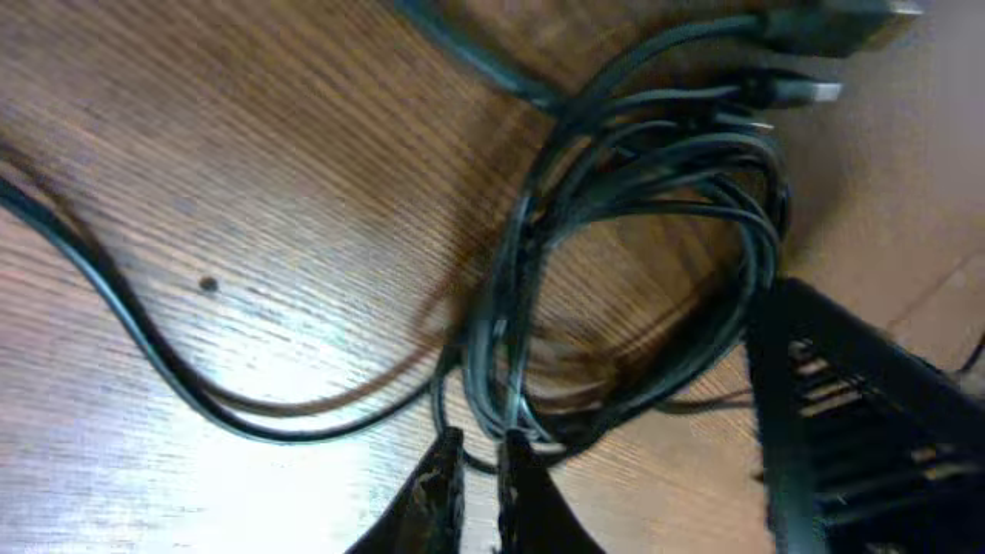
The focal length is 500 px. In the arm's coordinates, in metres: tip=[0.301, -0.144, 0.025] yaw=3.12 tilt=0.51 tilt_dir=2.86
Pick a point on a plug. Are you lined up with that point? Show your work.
Plug: at (836, 28)
Spot straight below the gripper: (416, 338)
Offset right in the picture ≈ 0.111 m
Offset up in the picture ≈ 0.065 m
Picture right, in the arm's axes = (cos(yaw), sin(yaw)) = (cos(3.12), sin(3.12)) = (-1.000, 0.022)
Picture up, in the arm's axes = (-sin(yaw), cos(yaw)) = (-0.022, -1.000)
Move = offset right × picture right + offset up × picture up = 0.111 × (-1.000, 0.022) + 0.065 × (-0.022, -1.000) = (-0.112, -0.063) m
Goal = tip + move = (0.301, -0.144) + (-0.112, -0.063) = (0.189, -0.207) m
Length of the move = √((-0.112)² + (-0.063)²) = 0.129 m
Lined up (within 0.02 m)? 0.129 ≥ 0.02, so no
